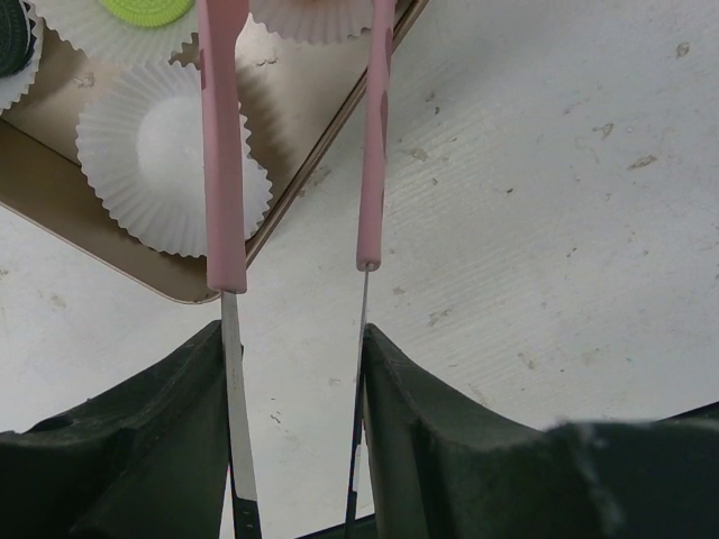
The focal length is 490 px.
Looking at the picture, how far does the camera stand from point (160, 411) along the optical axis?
7.7cm

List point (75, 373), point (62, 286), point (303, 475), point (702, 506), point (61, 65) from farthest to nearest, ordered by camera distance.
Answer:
point (303, 475), point (75, 373), point (62, 286), point (61, 65), point (702, 506)

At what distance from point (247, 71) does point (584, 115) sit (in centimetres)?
14.3

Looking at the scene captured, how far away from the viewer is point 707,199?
0.232 metres

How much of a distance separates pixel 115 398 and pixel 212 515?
44 millimetres

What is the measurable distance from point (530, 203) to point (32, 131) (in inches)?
9.19

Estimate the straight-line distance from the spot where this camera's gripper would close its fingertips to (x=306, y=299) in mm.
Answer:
109

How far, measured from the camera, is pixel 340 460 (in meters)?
0.315

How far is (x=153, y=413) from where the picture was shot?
2.96 inches

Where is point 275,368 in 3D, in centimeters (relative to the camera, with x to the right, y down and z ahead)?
(-4.9, 5.8, 27.8)

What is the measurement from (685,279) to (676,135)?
0.074 m

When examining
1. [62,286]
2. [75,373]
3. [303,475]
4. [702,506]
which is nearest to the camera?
[702,506]

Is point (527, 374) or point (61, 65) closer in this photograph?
point (61, 65)

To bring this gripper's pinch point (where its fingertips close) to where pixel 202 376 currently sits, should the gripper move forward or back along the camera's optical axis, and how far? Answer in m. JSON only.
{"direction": "back", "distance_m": 0.049}

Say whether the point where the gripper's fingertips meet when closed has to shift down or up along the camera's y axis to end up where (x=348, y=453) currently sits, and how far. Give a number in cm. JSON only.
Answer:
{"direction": "down", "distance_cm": 9.9}

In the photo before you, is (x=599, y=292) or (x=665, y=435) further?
(x=599, y=292)

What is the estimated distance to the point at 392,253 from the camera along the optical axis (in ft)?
0.801

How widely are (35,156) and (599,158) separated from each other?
0.249 meters

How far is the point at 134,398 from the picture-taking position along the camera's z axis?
0.083 m

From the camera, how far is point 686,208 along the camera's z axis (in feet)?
0.767

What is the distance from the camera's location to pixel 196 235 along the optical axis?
0.718 ft

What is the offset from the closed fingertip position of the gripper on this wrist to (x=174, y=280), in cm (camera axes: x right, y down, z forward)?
(-5.7, -1.4, 4.9)

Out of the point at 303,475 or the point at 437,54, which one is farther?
the point at 303,475

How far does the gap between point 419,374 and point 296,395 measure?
202mm

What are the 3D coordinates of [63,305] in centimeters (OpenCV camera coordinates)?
(-16.7, 2.1, 25.8)

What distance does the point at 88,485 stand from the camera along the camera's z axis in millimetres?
50

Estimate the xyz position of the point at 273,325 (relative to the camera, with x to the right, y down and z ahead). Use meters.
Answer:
(-0.048, 0.031, 0.264)
